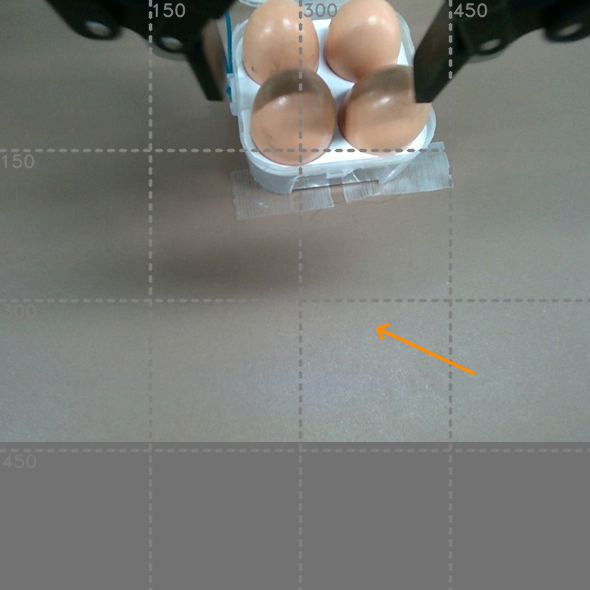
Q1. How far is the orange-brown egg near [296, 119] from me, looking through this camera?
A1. about 15.1 centimetres

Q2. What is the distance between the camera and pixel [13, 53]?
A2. about 23.0 centimetres

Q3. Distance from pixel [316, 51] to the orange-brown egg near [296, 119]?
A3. about 4.2 centimetres

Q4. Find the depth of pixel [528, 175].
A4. about 22.0 centimetres

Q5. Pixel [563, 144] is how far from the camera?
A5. about 22.7 centimetres

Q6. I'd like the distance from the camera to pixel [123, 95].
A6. about 22.4 centimetres

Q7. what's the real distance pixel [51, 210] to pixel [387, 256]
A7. about 19.3 centimetres

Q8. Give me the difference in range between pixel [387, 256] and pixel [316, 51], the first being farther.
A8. about 3.4 centimetres

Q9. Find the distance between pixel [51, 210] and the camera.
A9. about 20.2 centimetres

